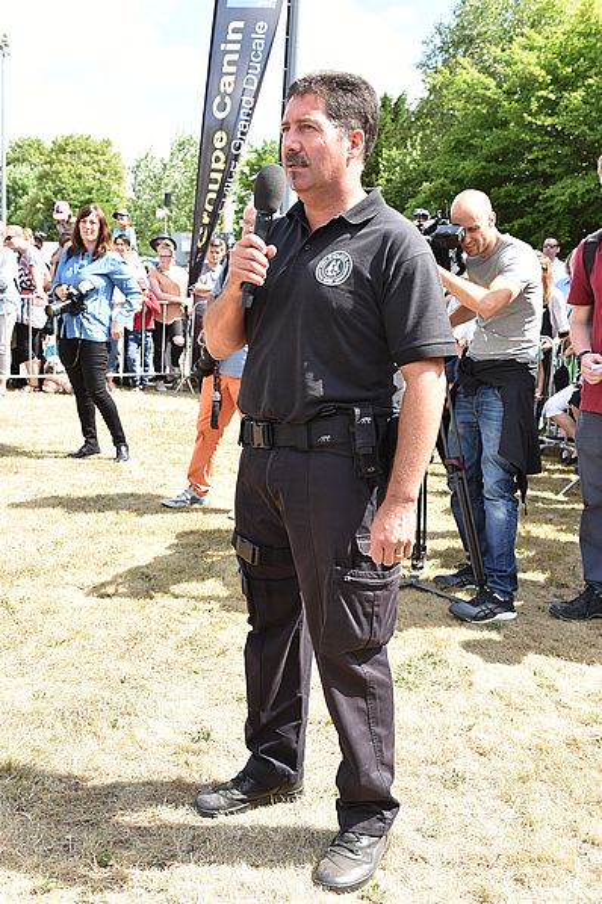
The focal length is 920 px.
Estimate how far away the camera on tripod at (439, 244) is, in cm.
478.9
